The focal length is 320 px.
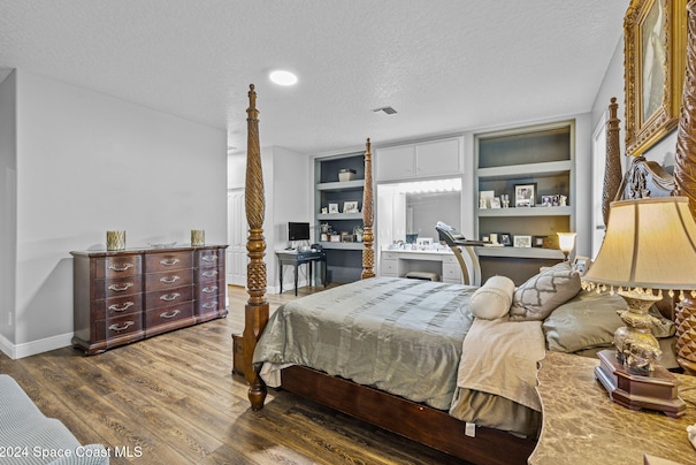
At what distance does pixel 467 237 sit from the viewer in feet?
15.3

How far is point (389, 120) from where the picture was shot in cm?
429

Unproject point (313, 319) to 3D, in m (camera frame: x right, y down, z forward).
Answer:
(-0.22, 0.56, 2.07)

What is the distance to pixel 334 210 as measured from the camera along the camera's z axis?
635cm

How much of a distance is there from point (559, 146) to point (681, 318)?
4119mm

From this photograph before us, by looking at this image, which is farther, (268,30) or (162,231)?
(162,231)

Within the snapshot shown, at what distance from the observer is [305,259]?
5.61 meters

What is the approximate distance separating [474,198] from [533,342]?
352 cm

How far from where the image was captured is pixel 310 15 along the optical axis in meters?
2.15

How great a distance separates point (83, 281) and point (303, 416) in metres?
2.63

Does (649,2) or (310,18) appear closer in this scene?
(649,2)

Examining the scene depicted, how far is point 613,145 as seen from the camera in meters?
2.13

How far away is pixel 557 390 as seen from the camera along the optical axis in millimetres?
944

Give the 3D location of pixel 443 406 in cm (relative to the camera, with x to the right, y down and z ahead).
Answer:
(47, 86, 158)

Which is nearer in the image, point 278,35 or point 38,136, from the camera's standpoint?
point 278,35

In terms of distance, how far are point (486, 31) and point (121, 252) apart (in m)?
3.78

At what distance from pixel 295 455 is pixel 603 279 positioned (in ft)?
5.63

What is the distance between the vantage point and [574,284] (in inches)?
65.6

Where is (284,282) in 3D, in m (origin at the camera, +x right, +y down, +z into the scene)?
(-1.18, 0.93, 6.02)

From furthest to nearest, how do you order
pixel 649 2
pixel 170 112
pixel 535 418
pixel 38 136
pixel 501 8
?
pixel 170 112
pixel 38 136
pixel 501 8
pixel 649 2
pixel 535 418

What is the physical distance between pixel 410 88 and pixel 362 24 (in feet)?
3.79

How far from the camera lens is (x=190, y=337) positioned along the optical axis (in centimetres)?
355

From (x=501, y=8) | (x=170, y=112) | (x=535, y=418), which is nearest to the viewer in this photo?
(x=535, y=418)
